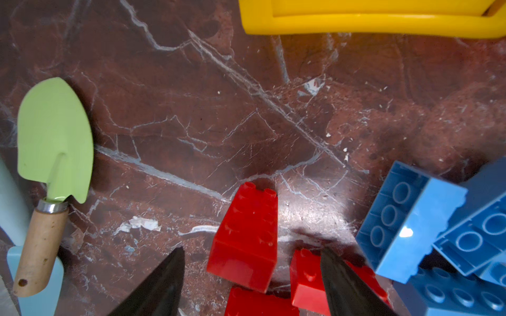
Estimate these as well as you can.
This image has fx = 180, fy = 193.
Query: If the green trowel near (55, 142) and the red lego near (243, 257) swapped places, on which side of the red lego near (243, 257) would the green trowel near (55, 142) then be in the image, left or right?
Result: Right.
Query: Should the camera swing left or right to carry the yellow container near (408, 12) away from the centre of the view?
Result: Left.
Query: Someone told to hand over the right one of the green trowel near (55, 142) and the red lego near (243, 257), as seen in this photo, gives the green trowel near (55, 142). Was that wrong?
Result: Yes.
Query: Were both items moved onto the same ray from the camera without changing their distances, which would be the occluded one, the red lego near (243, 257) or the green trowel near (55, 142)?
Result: The green trowel.
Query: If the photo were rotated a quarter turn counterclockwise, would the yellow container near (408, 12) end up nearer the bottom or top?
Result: Top.
